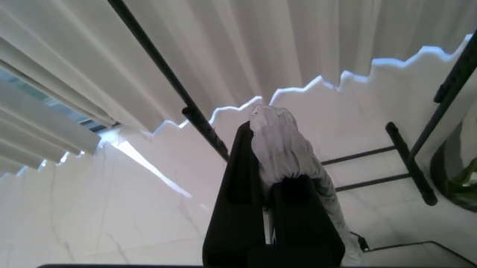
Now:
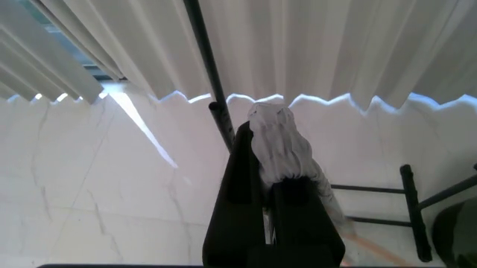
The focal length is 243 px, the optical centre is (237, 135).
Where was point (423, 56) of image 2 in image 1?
[368, 23]
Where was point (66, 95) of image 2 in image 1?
[69, 153]
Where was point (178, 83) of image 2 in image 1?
[165, 113]
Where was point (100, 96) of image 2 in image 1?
[100, 145]
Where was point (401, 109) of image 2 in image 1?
[371, 76]
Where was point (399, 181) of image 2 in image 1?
[387, 139]
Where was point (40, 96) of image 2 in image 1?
[46, 161]
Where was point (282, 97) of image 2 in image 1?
[261, 98]
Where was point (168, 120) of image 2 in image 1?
[165, 149]
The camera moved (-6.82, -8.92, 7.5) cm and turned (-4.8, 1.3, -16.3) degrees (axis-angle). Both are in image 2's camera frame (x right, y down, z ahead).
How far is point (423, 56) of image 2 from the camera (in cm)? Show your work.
Match in image 1: (368, 23)
Lens distortion: small
With the camera's turn undone = (368, 23) rotated by (4.8, -1.3, 16.3) degrees = (395, 42)
Parallax in x = 395 - 423 = -28 px
Pixels from centre = 395 - 237 = 158 px
Depth = (focal length × move right - pixels from centre × move ahead) / parallax = (243 × (-6.82) - 158 × 7.5) / (-28) = (-1657.26 - 1185) / (-28) = -2842.26 / (-28) = 101.5 cm
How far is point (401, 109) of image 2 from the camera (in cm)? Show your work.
Match in image 1: (371, 76)
Lens distortion: small
With the camera's turn undone = (371, 76) rotated by (4.8, -1.3, 16.3) degrees = (380, 95)
Parallax in x = 380 - 401 = -21 px
Pixels from centre = 380 - 237 = 143 px
Depth = (focal length × move right - pixels from centre × move ahead) / parallax = (243 × (-6.82) - 143 × 7.5) / (-21) = (-1657.26 - 1072.5) / (-21) = -2729.76 / (-21) = 130.0 cm
